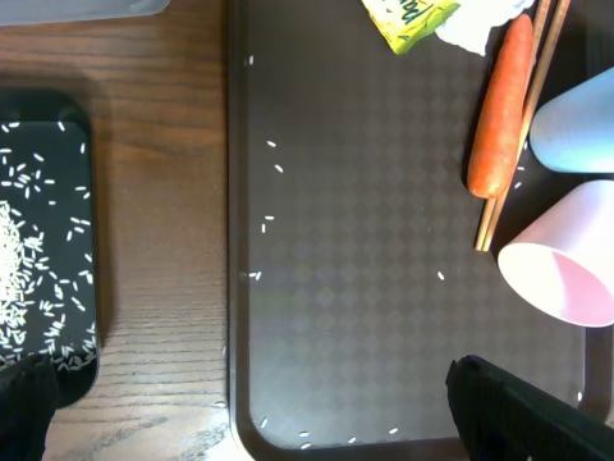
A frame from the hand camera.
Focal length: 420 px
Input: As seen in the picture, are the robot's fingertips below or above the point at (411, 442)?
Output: The robot's fingertips appear above the point at (411, 442) in the picture.
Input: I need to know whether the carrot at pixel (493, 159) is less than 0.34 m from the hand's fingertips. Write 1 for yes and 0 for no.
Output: 1
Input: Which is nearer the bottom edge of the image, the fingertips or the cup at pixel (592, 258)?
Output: The fingertips are closer to the bottom edge than the cup at pixel (592, 258).
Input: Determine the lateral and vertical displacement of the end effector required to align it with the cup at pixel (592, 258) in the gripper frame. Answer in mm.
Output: Move the gripper 205 mm to the right and 53 mm down.
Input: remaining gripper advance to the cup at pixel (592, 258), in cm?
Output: Close to 14.7 cm.
